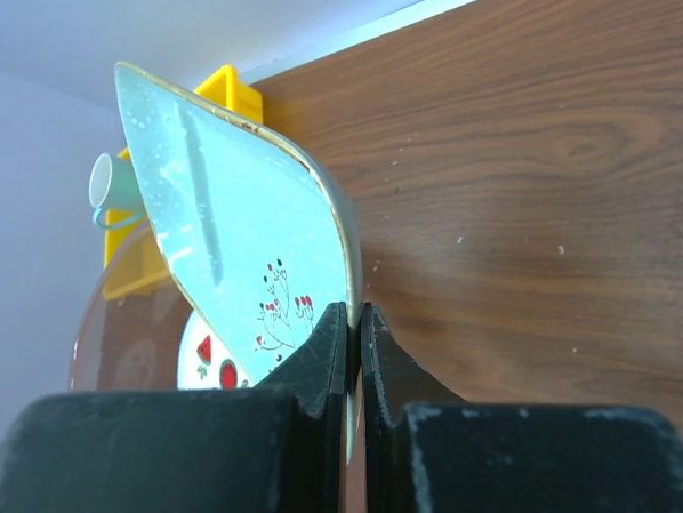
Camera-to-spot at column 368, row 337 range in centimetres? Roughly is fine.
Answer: 11 centimeters
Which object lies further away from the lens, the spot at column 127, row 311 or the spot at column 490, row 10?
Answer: the spot at column 127, row 311
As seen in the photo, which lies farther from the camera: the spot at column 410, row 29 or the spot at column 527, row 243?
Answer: the spot at column 410, row 29
